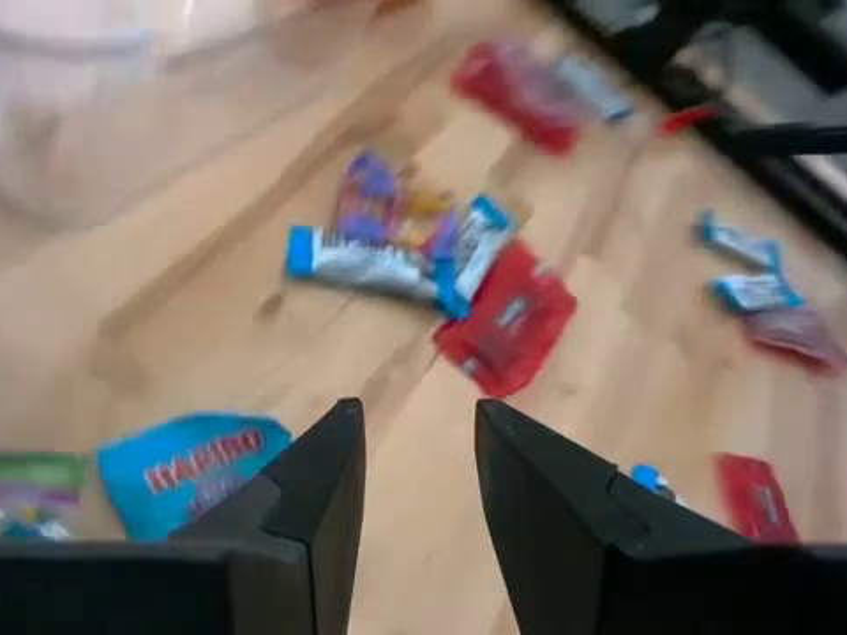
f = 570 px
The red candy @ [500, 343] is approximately 5.6 centimetres in width.
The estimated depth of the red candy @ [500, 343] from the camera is 32.8 centimetres.
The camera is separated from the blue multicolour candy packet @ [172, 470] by 22.8 centimetres.
